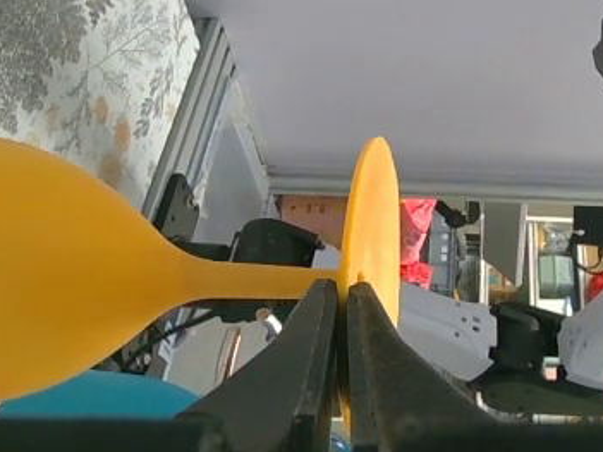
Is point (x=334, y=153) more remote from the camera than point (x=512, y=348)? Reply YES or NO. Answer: YES.
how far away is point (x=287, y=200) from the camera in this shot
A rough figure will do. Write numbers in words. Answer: One hundred ten centimetres.
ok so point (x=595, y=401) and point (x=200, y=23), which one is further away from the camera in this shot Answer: Point (x=200, y=23).
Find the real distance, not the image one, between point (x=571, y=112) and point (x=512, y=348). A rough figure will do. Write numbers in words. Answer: Thirty-six centimetres.
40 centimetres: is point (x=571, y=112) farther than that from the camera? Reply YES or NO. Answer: YES.
